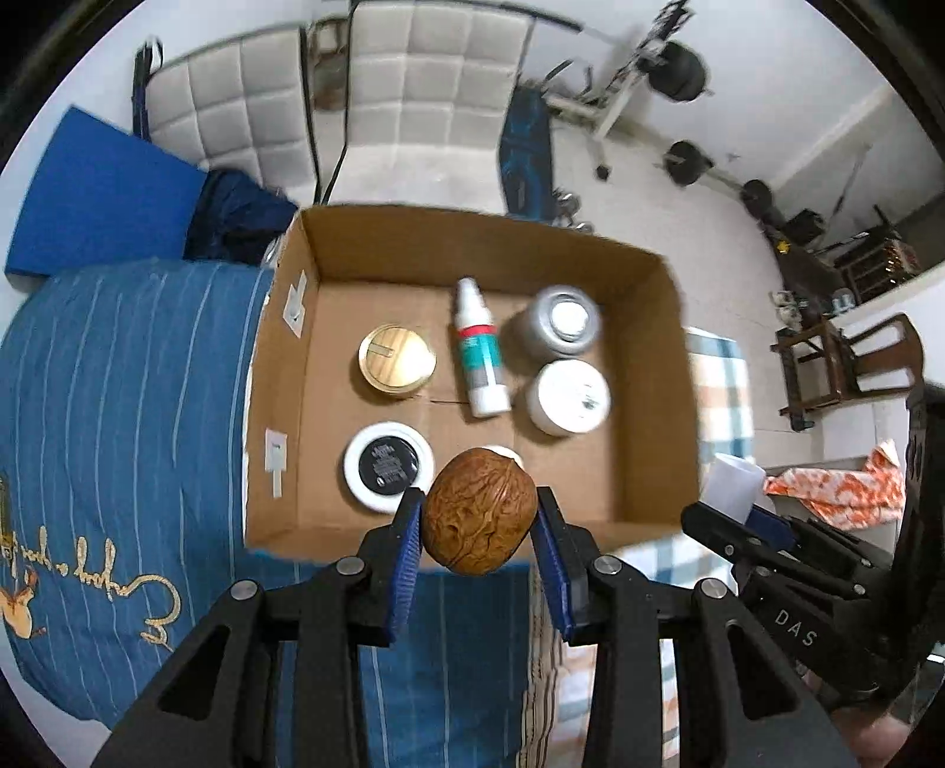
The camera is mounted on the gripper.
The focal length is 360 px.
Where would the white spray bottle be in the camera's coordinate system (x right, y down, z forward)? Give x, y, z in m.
0.005, -0.046, 0.323
